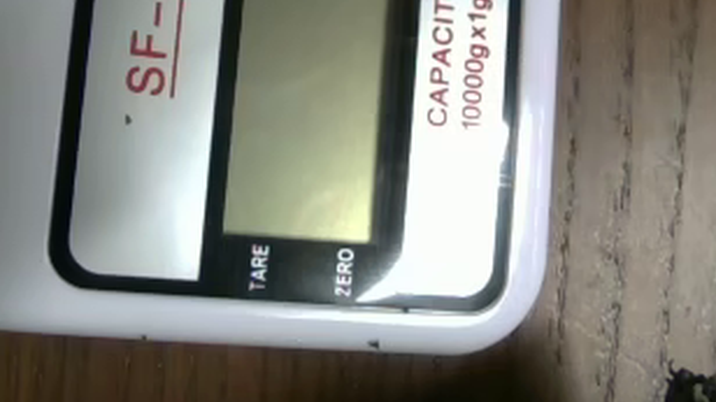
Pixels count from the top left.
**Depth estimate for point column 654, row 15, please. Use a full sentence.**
The camera is separated from point column 654, row 15 by 12.0 centimetres.

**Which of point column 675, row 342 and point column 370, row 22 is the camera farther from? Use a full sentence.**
Between point column 675, row 342 and point column 370, row 22, the more distant from the lens is point column 675, row 342.

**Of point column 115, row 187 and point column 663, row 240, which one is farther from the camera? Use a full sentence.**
Looking at point column 663, row 240 and point column 115, row 187, the one further back is point column 663, row 240.

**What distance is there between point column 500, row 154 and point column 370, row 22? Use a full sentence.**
The distance from point column 500, row 154 to point column 370, row 22 is 2.4 centimetres.

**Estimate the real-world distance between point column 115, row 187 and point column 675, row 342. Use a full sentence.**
Measured in 3D, the distance from point column 115, row 187 to point column 675, row 342 is 8.6 centimetres.

